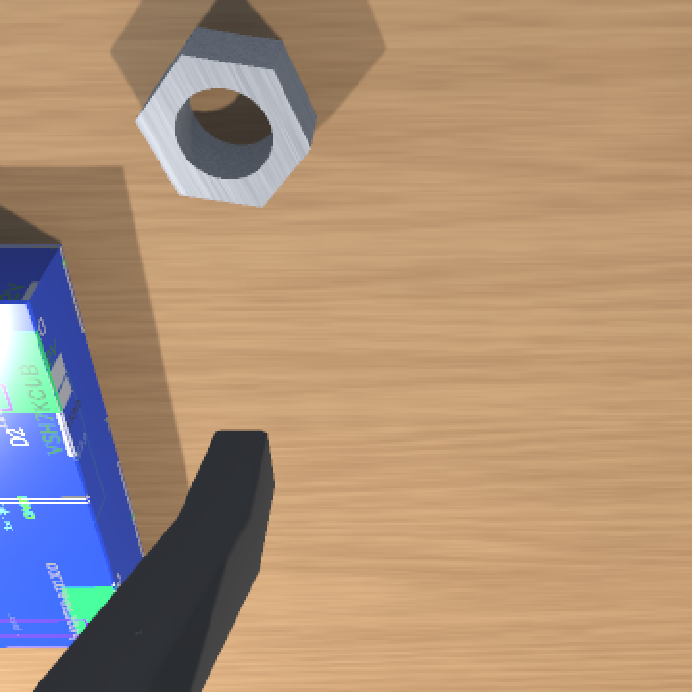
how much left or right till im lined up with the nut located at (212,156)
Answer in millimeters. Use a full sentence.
The left/right gap between the gripper fingers and the nut located at (212,156) measures 67mm left.

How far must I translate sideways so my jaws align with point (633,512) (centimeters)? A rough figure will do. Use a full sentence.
Relative to the jaws, the side-to-side position of point (633,512) is 7cm right.

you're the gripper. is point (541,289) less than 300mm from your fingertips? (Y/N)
Y

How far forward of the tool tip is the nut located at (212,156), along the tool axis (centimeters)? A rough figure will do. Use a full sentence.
Along where the gripper points, the separation between its tips and the nut located at (212,156) is 13cm.

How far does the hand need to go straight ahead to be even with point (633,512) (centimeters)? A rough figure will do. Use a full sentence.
The forward offset of point (633,512) from the gripper's fingertips along the gripper's pointing direction is 15cm.

